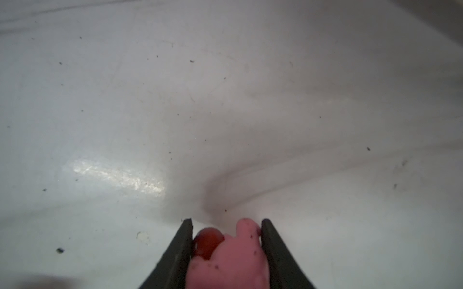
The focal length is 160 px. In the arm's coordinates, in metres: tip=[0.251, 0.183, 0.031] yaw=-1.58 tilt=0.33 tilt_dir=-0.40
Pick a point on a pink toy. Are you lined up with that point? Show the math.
Pink toy: at (230, 258)
Where the gripper would land: (223, 228)
Offset right in the image ≈ 0.001 m
Offset up in the image ≈ 0.001 m
Image right, in the arm's axes = (cos(yaw), sin(yaw)) = (cos(-1.58), sin(-1.58)) = (-0.009, -1.000)
Image up, in the arm's axes = (-sin(yaw), cos(yaw)) = (1.000, -0.009)
Move = offset right · image right + offset up · image up = 0.001 · (-0.009, -1.000) + 0.001 · (1.000, -0.009) = (0.001, -0.001) m
New position = tip + move = (0.251, 0.183) + (0.001, -0.001) = (0.252, 0.182) m
Distance to move = √(0.001² + (-0.001)²) = 0.001 m
Lined up (within 0.02 m)? 0.001 < 0.02, so yes
